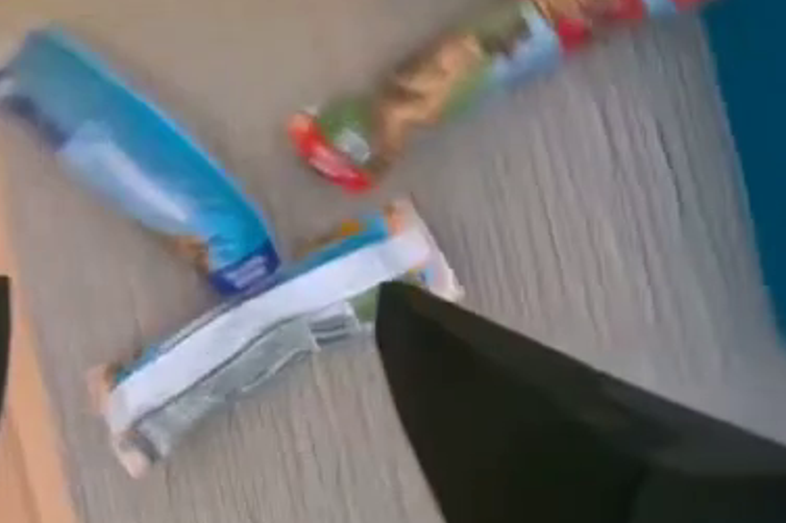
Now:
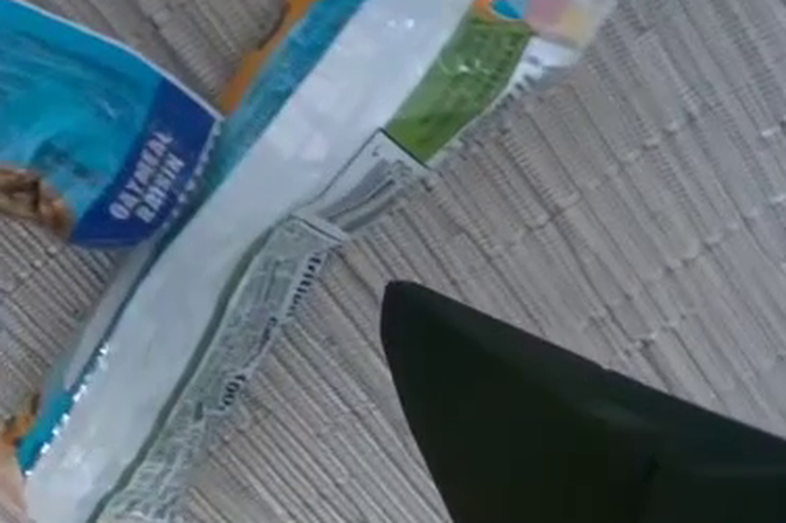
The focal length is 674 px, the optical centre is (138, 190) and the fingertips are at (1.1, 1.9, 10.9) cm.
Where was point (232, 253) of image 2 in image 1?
[264, 322]
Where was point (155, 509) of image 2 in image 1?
[167, 435]
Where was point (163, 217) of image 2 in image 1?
[244, 289]
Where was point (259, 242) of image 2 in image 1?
[278, 323]
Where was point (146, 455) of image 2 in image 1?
[180, 399]
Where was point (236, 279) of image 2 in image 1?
[260, 335]
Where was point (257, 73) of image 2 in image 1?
[308, 254]
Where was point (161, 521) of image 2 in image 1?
[166, 445]
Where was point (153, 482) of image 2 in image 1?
[175, 416]
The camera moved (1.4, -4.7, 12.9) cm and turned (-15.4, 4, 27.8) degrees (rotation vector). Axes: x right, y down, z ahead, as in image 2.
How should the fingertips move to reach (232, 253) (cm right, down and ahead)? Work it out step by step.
In image 1: (264, 322)
Lens distortion: small
With the camera's turn undone = (264, 322) rotated by (15.4, -4, -27.8) degrees = (220, 84)
Shift in y = 84 - 253 = -169 px
Pixels from centre = 84 - 190 = -106 px
Depth = (focal length * move down - pixels from centre * move ahead) / shift = (674 * (-4.7) - (-106) * 12.9) / (-169) = (-3167.8 - (-1367.4)) / (-169) = -1800.4 / (-169) = 10.7 cm
Right of the camera = (x - centre x) * depth / focal length = (232 - 138) * 10.7 / 674 = 1.5 cm
Down from the camera = (y - centre y) * depth / focal length = (253 - 190) * 10.7 / 674 = 1.0 cm
Offset = (right, down, depth) - fingertips = (1.5, 1.0, 10.7) - (1.1, 1.9, 10.9) = (0.4, -0.9, -0.2) cm
Between the fingers? yes
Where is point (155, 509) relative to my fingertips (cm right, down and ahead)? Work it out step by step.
In image 1: (167, 435)
Lens distortion: small
With the camera's turn undone = (167, 435) rotated by (15.4, -4, -27.8) degrees = (184, 222)
Shift in y = 222 - 509 = -287 px
Pixels from centre = 222 - 190 = 32 px
Depth = (focal length * move down - pixels from centre * move ahead) / shift = (674 * (-4.7) - 32 * 12.9) / (-287) = (-3167.8 - 412.8) / (-287) = -3580.6 / (-287) = 12.5 cm
Right of the camera = (x - centre x) * depth / focal length = (155 - 138) * 12.5 / 674 = 0.3 cm
Down from the camera = (y - centre y) * depth / focal length = (509 - 190) * 12.5 / 674 = 5.9 cm
Offset = (right, down, depth) - fingertips = (0.3, 5.9, 12.5) - (1.1, 1.9, 10.9) = (-0.8, 4.0, 1.6) cm
Between the fingers? no
